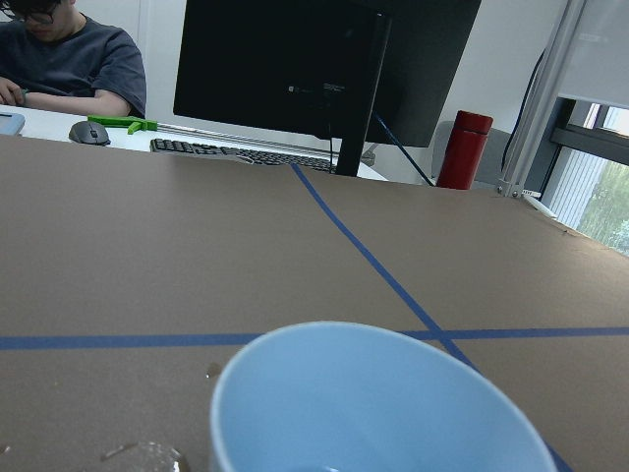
Question: Can you tell how far the operator seen at x=70, y=58 is from the camera?
a: 132.6cm
b: 240.7cm
Answer: a

Question: Can you tell how far the surface at x=360, y=86 is from the camera?
a: 103.9cm
b: 71.1cm
c: 151.9cm
Answer: b

Question: Can you tell how far the surface at x=448, y=183 is from the camera?
a: 83.4cm
b: 175.8cm
Answer: a

